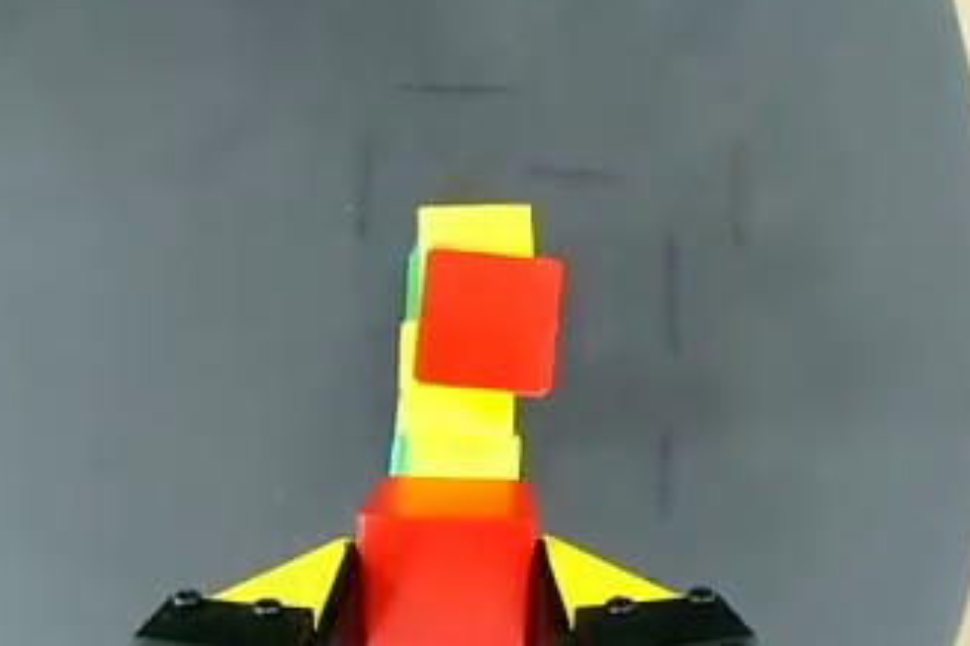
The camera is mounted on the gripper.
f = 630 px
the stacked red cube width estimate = 2.9 centimeters.
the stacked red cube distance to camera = 13.2 centimeters.
